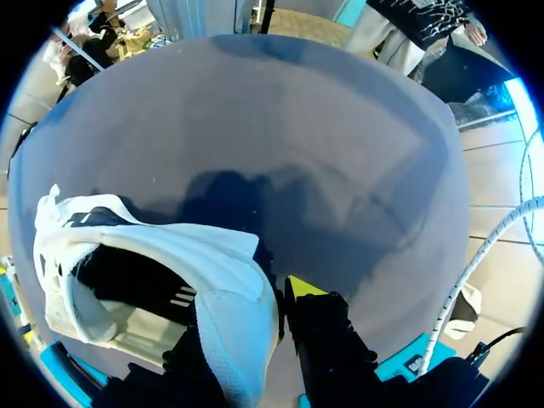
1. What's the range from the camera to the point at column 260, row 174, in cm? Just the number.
18.5
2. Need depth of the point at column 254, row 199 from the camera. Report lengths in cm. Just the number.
18.4
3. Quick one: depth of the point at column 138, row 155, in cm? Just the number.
16.1
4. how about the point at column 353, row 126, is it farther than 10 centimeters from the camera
yes
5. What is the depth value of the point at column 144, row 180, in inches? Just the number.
6.4
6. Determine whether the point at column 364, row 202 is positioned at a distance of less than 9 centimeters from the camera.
no
